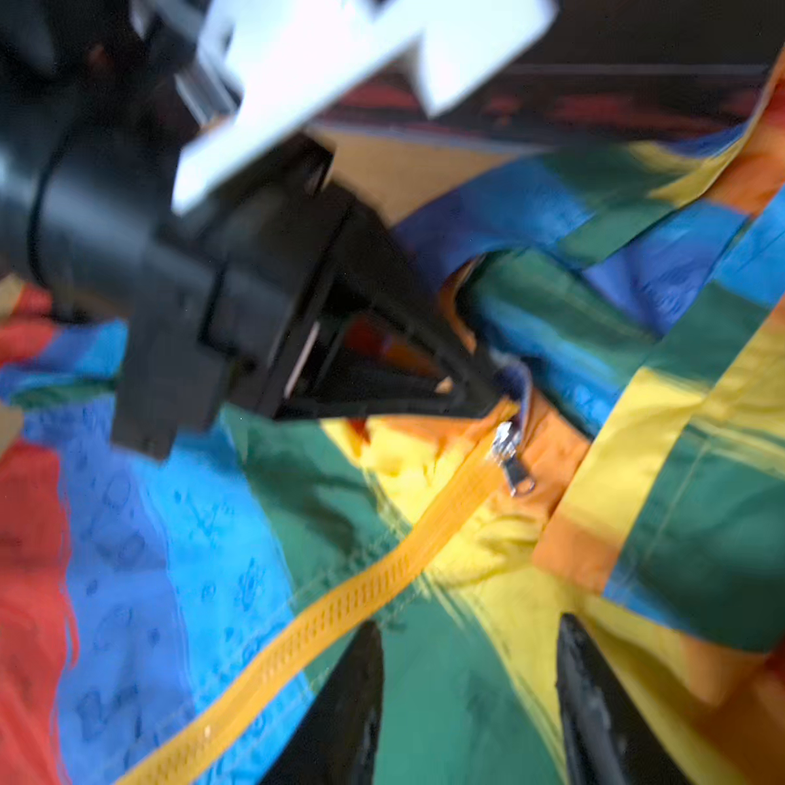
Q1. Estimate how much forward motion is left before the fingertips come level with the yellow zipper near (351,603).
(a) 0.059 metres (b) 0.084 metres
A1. a

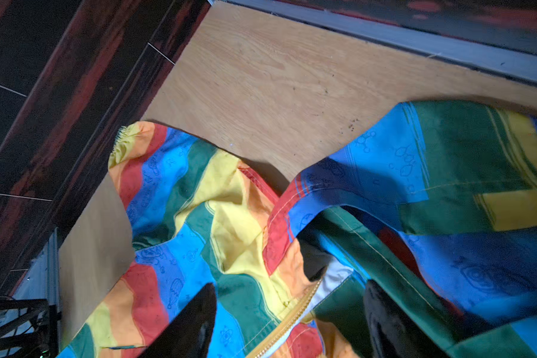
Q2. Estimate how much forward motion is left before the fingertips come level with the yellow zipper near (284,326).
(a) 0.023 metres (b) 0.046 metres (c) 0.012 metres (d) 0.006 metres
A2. b

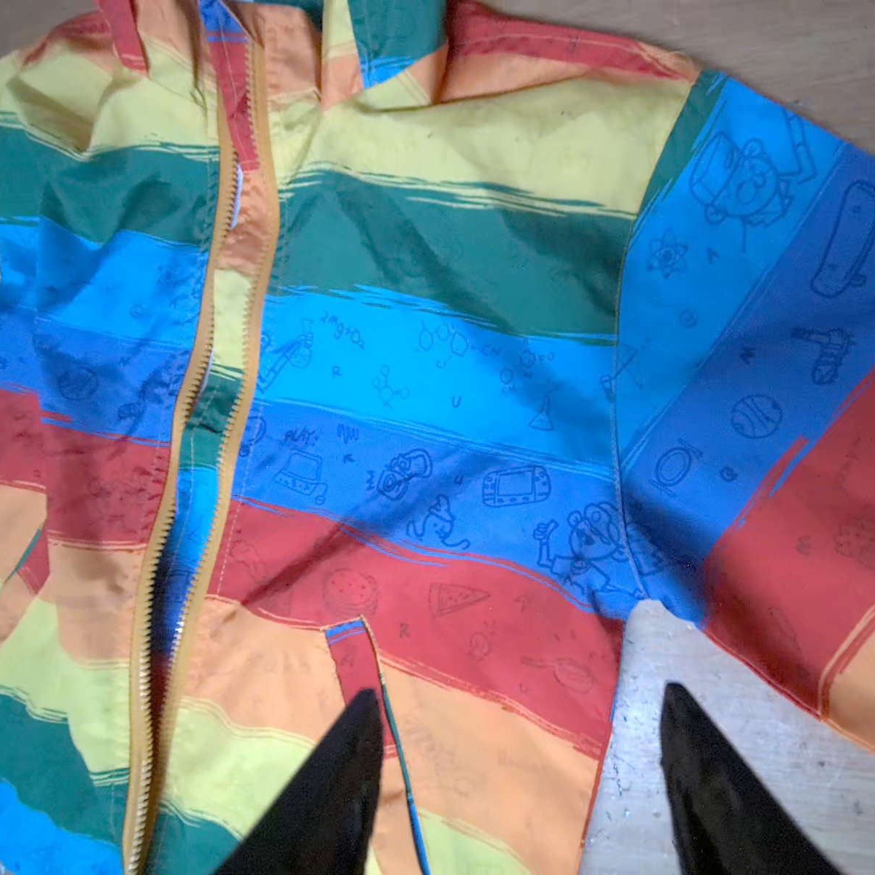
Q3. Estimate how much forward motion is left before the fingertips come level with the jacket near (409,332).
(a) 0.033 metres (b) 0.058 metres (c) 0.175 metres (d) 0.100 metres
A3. c

